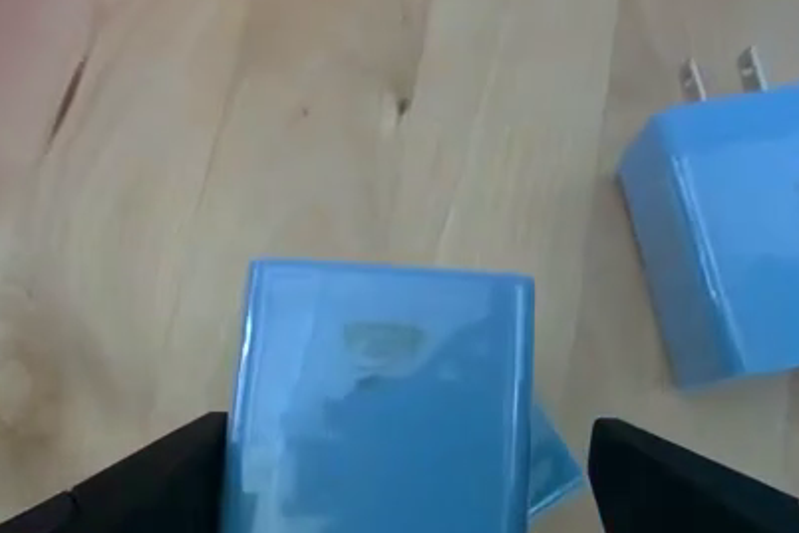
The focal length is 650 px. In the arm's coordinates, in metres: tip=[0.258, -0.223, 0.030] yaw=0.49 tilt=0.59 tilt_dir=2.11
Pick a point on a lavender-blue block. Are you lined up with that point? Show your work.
Lavender-blue block: at (374, 462)
Where the gripper would land: (409, 442)
Error right in the image ≈ -0.006 m
Error up in the image ≈ -0.003 m
Image right, in the arm's axes = (cos(yaw), sin(yaw)) = (cos(0.49), sin(0.49)) = (0.882, 0.471)
Image up, in the arm's axes = (-sin(yaw), cos(yaw)) = (-0.471, 0.882)
Move = error right · image right + error up · image up = -0.006 · (0.882, 0.471) + (-0.003) · (-0.471, 0.882) = (-0.004, -0.005) m
Goal = tip + move = (0.258, -0.223) + (-0.004, -0.005) = (0.254, -0.228) m
Length of the move = √((-0.004)² + (-0.005)²) = 0.006 m
Lined up (within 0.02 m)? 0.006 < 0.02, so yes
